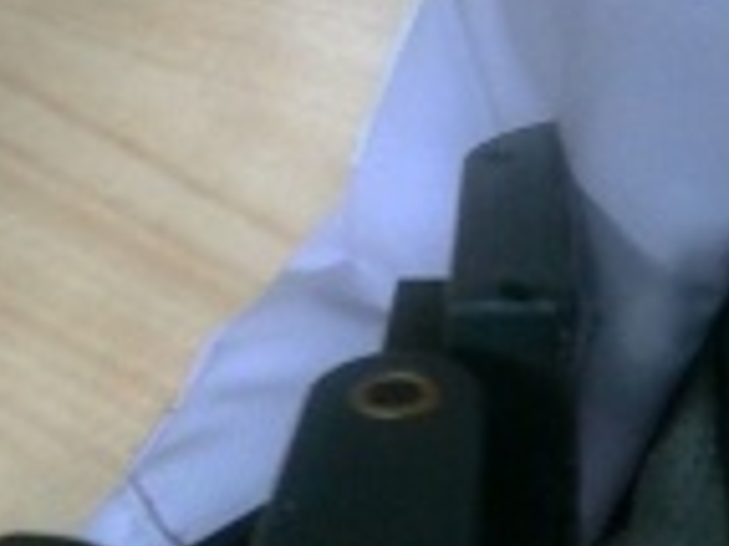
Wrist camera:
Taking depth into account, point x=726, y=58 and point x=624, y=538 are 4.2 centimetres apart.
The estimated depth of point x=624, y=538 from the camera is 9.5 centimetres.
From the look of it, point x=711, y=349 is 9.3 centimetres from the camera.
Point x=726, y=58 appears at a camera distance of 8.1 centimetres.
